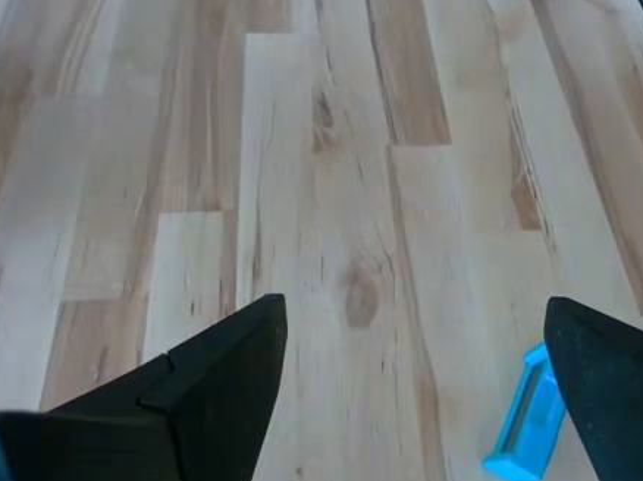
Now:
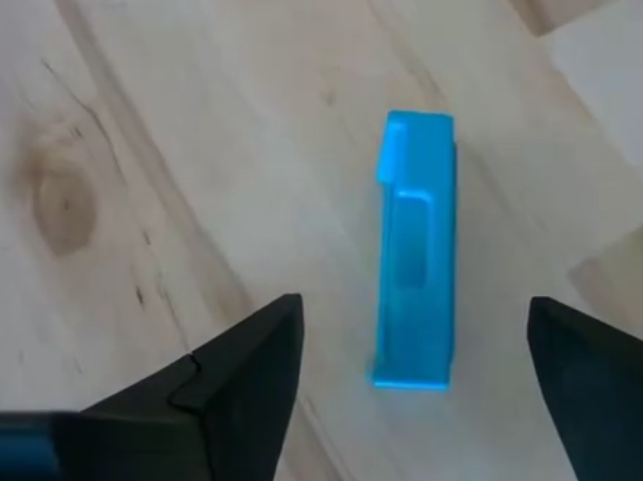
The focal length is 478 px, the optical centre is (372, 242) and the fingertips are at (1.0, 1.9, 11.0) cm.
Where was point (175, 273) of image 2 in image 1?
[403, 359]
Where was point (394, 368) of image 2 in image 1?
[515, 459]
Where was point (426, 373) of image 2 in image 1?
[529, 467]
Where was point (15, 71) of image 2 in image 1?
[360, 224]
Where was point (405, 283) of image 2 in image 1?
[534, 422]
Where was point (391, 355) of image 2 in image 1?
[515, 455]
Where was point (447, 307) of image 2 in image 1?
[551, 441]
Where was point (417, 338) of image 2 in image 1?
[531, 450]
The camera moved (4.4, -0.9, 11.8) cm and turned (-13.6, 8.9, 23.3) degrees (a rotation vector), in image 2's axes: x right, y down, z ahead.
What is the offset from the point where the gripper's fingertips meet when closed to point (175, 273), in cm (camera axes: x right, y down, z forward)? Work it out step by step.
Match in image 1: (403, 359)
Lens distortion: small
Without the rotation = (403, 359) rotated by (13.6, -8.9, -23.3) degrees = (350, 240)
Disparity in x = 350 − 175 = 175 px
Pixels from centre = 350 − 372 = -22 px
Depth = (focal length × move right − pixels from centre × move ahead) / disparity = (478 × 4.4 − (-22) × 11.8) / 175 = (2103.2 − (-259.6)) / 175 = 2362.8 / 175 = 13.5 cm
Right of the camera = (x − centre x) × depth / focal length = (175 − 372) × 13.5 / 478 = -5.6 cm
Down from the camera = (y − centre y) × depth / focal length = (273 − 242) × 13.5 / 478 = 0.9 cm
From the fingertips = (right, down, depth) − fingertips = (-5.6, 0.9, 13.5) − (1.0, 1.9, 11.0) = (-6.6, -1.0, 2.5) cm
Between the fingers? no
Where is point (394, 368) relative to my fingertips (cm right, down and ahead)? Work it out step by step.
Match in image 1: (515, 459)
Lens distortion: small
Without the rotation = (515, 459) rotated by (13.6, -8.9, -23.3) degrees = (477, 279)
Disparity in y = 279 − 368 = -89 px
Pixels from centre = 279 − 242 = 37 px
Depth = (focal length × move down − pixels from centre × move ahead) / disparity = (478 × (-0.9) − 37 × 11.8) / (-89) = (-430.2 − 436.6) / (-89) = -866.8 / (-89) = 9.7 cm
Right of the camera = (x − centre x) × depth / focal length = (394 − 372) × 9.7 / 478 = 0.4 cm
Down from the camera = (y − centre y) × depth / focal length = (368 − 242) × 9.7 / 478 = 2.6 cm
From the fingertips = (right, down, depth) − fingertips = (0.4, 2.6, 9.7) − (1.0, 1.9, 11.0) = (-0.6, 0.7, -1.3) cm
Between the fingers? yes
